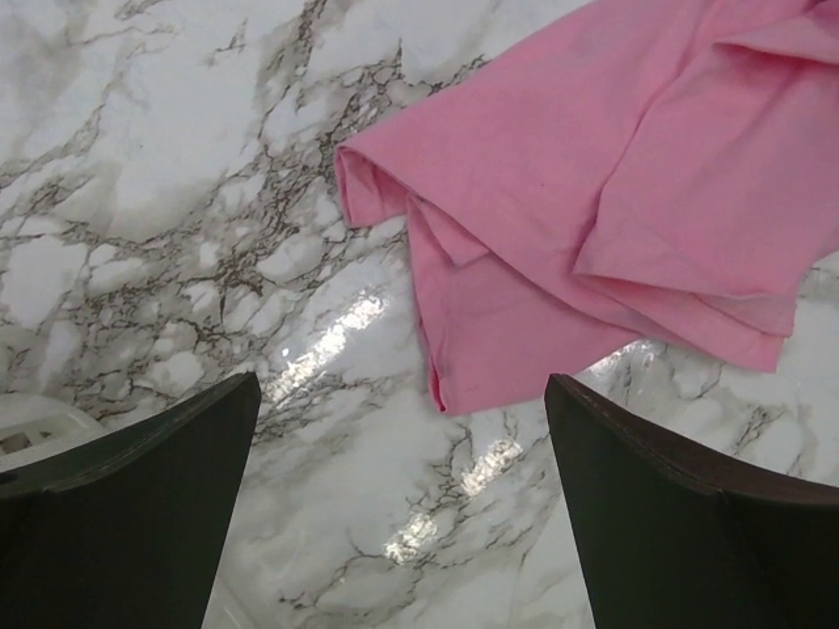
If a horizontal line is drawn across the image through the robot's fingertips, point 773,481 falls below it.
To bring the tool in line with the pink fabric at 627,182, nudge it right.
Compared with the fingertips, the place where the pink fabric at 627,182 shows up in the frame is higher.
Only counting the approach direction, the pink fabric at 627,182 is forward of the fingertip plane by 15.6 cm.
